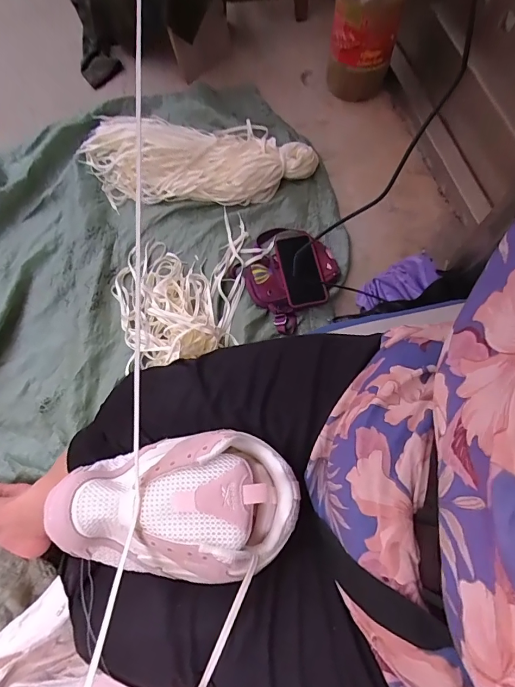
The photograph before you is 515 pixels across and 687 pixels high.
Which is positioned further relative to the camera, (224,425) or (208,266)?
(208,266)

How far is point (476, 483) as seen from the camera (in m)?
0.194

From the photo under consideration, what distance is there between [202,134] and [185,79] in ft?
0.823

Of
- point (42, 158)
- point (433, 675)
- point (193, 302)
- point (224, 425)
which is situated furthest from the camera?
point (42, 158)

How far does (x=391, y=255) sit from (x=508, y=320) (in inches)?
32.22

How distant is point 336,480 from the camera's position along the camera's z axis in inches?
13.86

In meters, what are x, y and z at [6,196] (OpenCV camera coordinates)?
(-0.559, -0.327, 0.909)

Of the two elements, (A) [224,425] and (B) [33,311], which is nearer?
(A) [224,425]

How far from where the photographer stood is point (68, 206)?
3.108 ft

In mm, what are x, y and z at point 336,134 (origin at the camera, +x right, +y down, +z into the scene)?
(220, -580, 1134)

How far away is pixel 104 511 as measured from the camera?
0.353 m

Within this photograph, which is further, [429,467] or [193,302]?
[193,302]

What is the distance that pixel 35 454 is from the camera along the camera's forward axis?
2.487ft

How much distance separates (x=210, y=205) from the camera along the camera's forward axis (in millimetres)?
953

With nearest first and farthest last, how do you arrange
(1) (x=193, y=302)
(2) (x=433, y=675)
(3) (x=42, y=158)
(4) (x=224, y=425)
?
(2) (x=433, y=675)
(4) (x=224, y=425)
(1) (x=193, y=302)
(3) (x=42, y=158)

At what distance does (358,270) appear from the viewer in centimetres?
96.7

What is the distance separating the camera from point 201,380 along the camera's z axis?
0.432m

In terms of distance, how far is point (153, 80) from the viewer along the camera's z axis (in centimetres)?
103.1

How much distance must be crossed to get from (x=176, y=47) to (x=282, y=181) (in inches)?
17.95

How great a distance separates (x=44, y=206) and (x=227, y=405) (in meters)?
0.810

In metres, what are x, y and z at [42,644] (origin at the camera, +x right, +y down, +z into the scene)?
(-0.263, 0.367, 0.498)

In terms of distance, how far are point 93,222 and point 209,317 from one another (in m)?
0.363

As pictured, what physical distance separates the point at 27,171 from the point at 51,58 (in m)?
0.332
